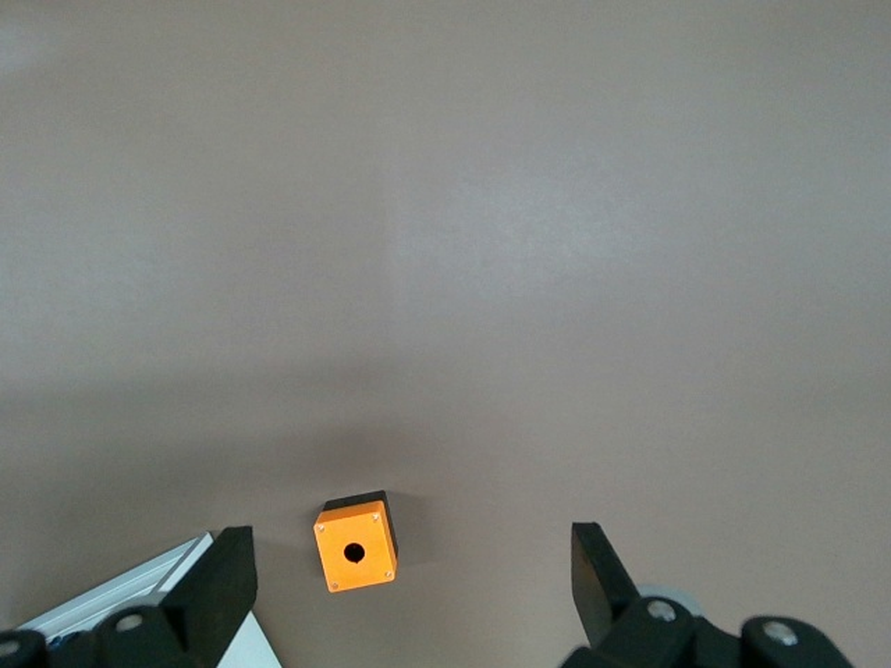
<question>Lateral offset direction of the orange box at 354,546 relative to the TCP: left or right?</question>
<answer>Left, I think.</answer>
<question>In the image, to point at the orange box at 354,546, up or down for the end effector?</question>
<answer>It has to go down to point at the orange box at 354,546.</answer>
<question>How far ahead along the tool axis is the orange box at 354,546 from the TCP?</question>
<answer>About 38.7 centimeters.</answer>
